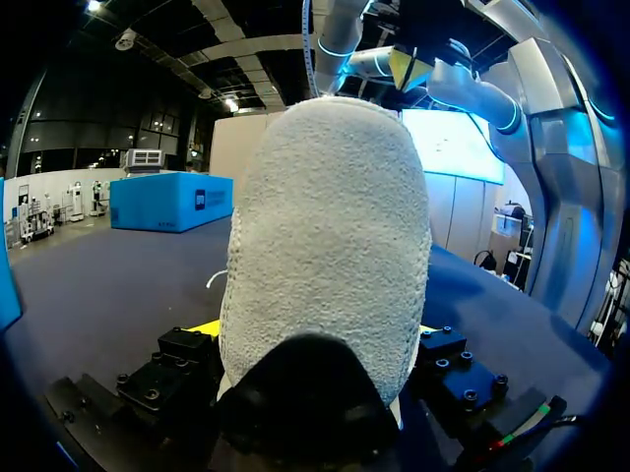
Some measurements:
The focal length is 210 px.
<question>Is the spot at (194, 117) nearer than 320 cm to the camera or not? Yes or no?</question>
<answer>no</answer>
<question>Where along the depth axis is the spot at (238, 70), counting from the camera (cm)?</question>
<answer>366.7 cm</answer>
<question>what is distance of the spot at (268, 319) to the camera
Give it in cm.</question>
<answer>5.3 cm</answer>
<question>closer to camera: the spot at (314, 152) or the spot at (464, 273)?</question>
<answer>the spot at (314, 152)</answer>
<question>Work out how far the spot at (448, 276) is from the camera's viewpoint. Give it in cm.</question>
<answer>27.2 cm</answer>
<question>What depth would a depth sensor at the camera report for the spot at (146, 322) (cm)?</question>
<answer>11.9 cm</answer>
